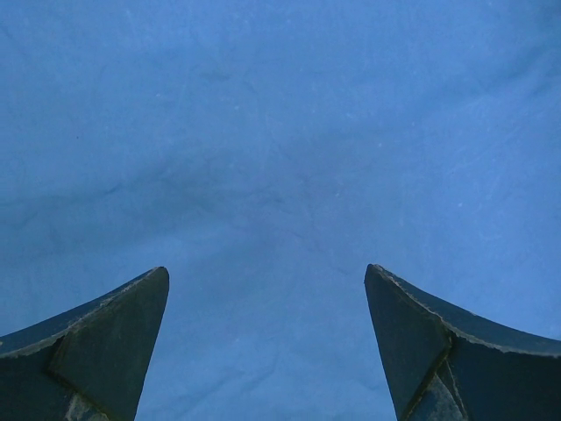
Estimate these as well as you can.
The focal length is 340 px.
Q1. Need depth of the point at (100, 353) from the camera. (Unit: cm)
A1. The depth of the point at (100, 353) is 9.1 centimetres.

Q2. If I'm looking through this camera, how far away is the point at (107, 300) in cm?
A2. From where the picture was taken, the point at (107, 300) is about 10.2 centimetres away.

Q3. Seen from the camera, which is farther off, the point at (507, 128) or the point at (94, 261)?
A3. Of the point at (507, 128) and the point at (94, 261), the one with the larger depth is the point at (507, 128).

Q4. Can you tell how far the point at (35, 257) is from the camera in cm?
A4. The image puts the point at (35, 257) at a depth of 22.9 centimetres.

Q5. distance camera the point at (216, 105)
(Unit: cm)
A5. Looking through the camera, the point at (216, 105) is about 24.7 centimetres away.

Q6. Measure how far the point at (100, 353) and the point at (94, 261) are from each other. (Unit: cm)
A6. A string stretched from the point at (100, 353) to the point at (94, 261) would measure 17.1 centimetres.

